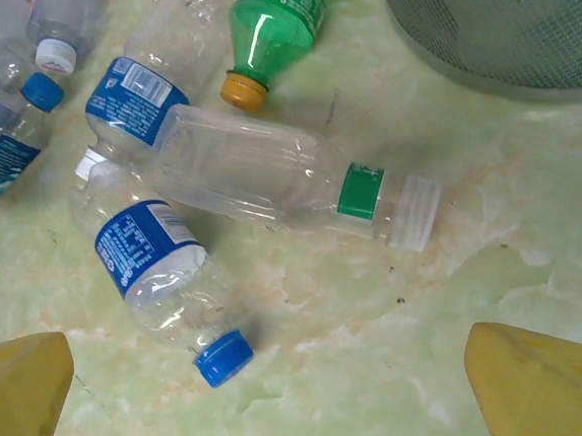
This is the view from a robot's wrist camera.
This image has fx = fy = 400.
Q1. If you read the image row by row starting at the top edge, which of the blue cap at (219, 362) or the bottle at (280, 5) comes up first?
A1. The bottle.

Q2. To crop the blue cap at (219, 362) out of the photo while keeping the bottle at (280, 5), which edge should you trim from: bottom or top?
A2. Bottom.

